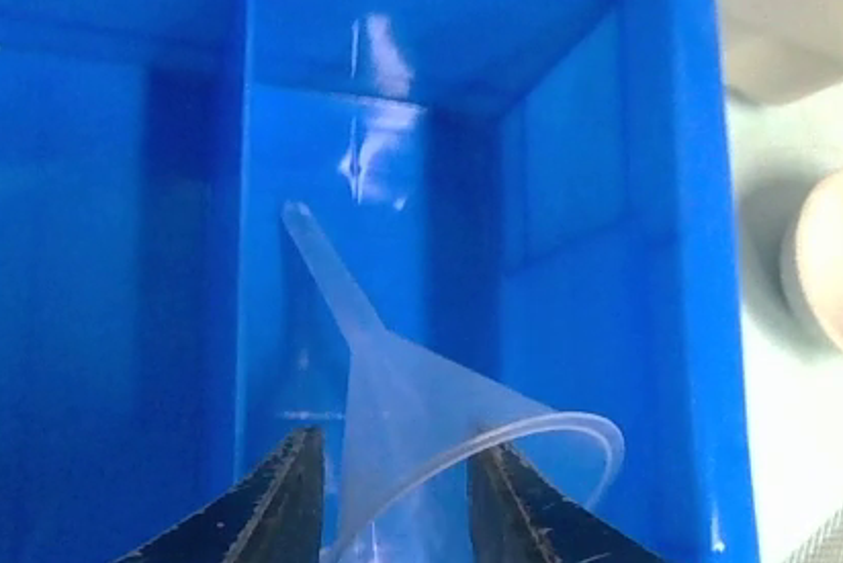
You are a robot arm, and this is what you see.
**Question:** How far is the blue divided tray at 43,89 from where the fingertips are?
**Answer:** I estimate 129 millimeters.

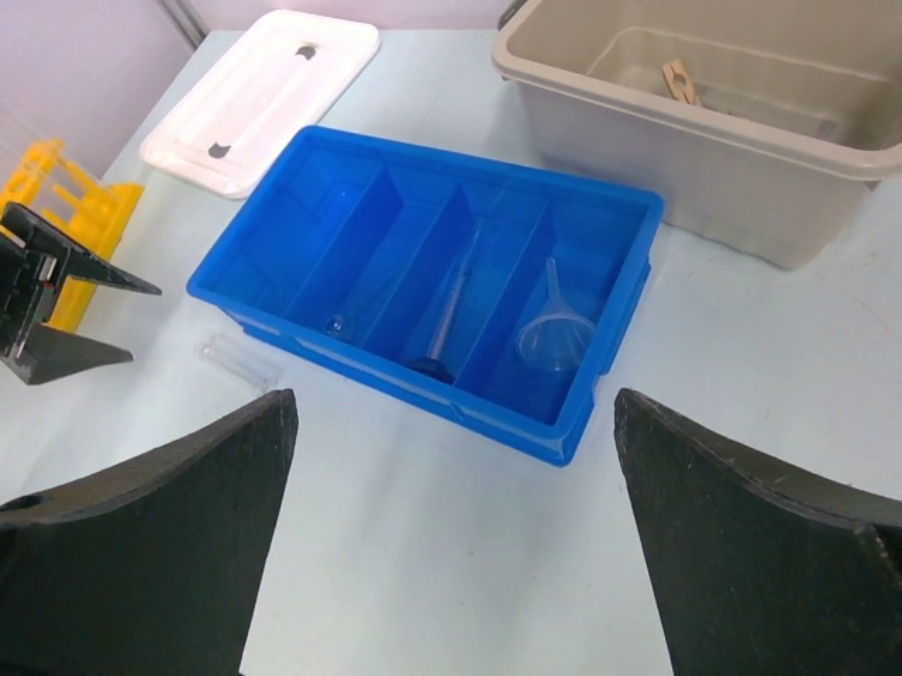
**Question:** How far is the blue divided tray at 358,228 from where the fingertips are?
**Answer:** I estimate 386 millimeters.

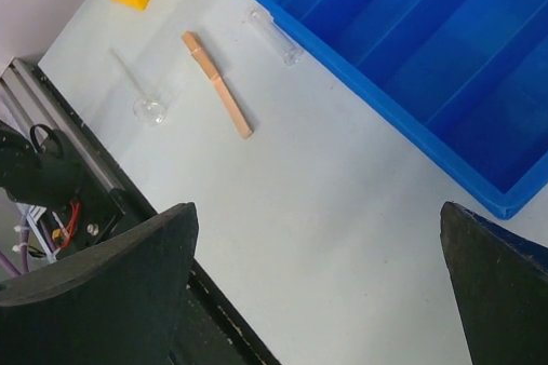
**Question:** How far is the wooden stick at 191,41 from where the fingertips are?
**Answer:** I estimate 442 millimeters.

